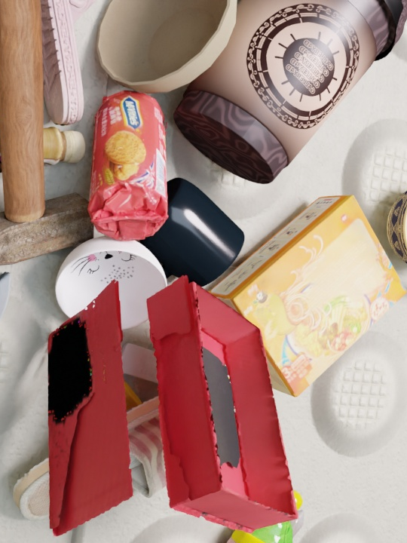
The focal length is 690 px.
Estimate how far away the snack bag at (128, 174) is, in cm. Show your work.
Endpoints: (127, 90), (127, 241)
Physical size ≈ 15.1 cm
Apparent size = 241 − 90 = 151 px
Depth = focal length × physical size ÷ apparent size = 690 × 15.1 ÷ 151 = 69.0 cm
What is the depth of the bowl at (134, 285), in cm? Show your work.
Endpoints: (54, 285), (167, 284)
Physical size ≈ 11.7 cm
Apparent size = √((167 − 54)² + (285 − 284)²) = 113 px
Depth = focal length × physical size ÷ apparent size = 690 × 11.7 ÷ 113 = 71.4 cm
